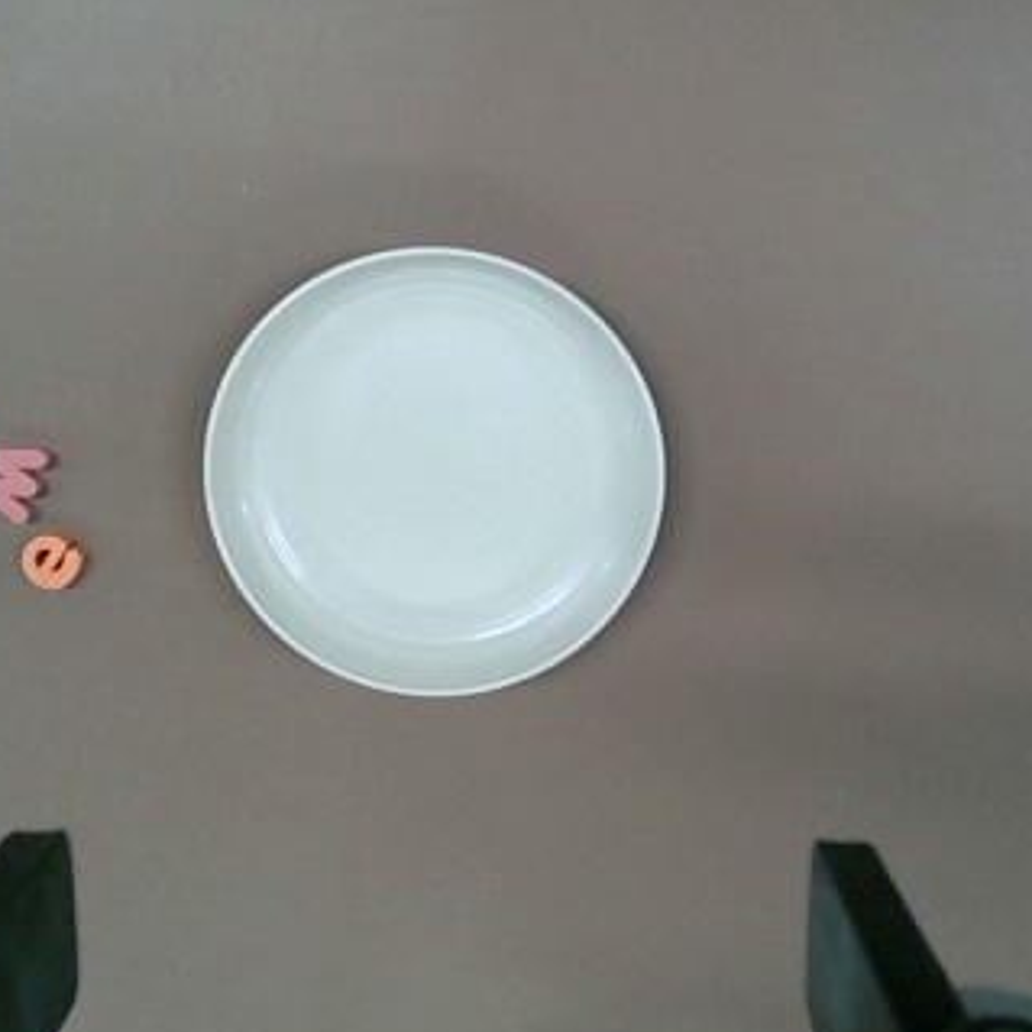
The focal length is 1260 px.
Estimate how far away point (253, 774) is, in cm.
59.2
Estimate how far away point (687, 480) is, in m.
0.566
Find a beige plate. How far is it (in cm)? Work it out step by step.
Position in the image: (435, 470)
Opposite edges: (205, 472), (668, 472)
Size in pixels = 668 - 205 = 463 px
True size ≈ 20.0 cm
Distance from the camera = focal length * true size / size in pixels = 1260 * 20.0 / 463 = 54.4 cm
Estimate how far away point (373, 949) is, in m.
0.607
